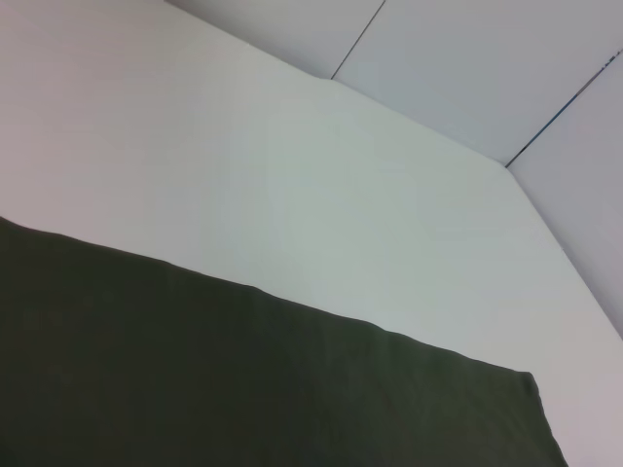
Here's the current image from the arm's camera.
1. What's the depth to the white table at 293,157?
About 62.8 cm
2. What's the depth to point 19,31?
About 51.3 cm
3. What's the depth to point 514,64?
About 88.1 cm
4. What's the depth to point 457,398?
About 48.7 cm
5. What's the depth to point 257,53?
About 76.4 cm
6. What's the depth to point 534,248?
About 84.2 cm
